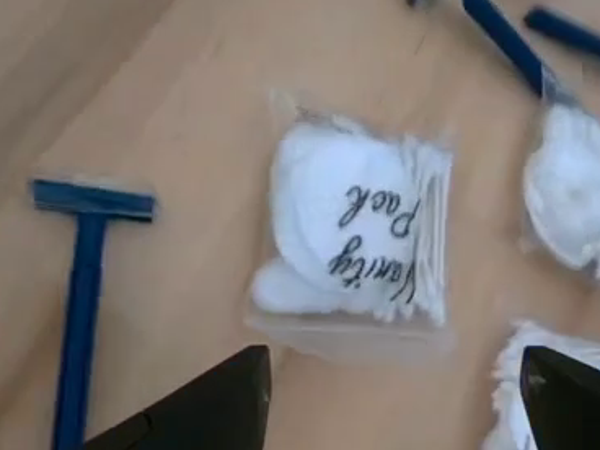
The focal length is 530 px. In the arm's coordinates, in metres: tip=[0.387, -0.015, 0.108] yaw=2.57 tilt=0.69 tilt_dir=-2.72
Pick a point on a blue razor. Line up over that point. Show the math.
Blue razor: pixel (79, 310)
Where the gripper would land: (261, 386)
Gap right in the picture ≈ -0.067 m
Gap up in the picture ≈ 0.025 m
Picture right, in the arm's axes = (cos(yaw), sin(yaw)) = (cos(2.57), sin(2.57)) = (-0.841, 0.541)
Picture up, in the arm's axes = (-sin(yaw), cos(yaw)) = (-0.541, -0.841)
Move = gap right × picture right + gap up × picture up = -0.067 × (-0.841, 0.541) + 0.025 × (-0.541, -0.841) = (0.043, -0.057) m
Target = tip + move = (0.387, -0.015) + (0.043, -0.057) = (0.430, -0.072) m
Length of the move = √(0.043² + (-0.057)²) = 0.071 m
Lined up already (within 0.02 m)? 0.071 ≥ 0.02, so no
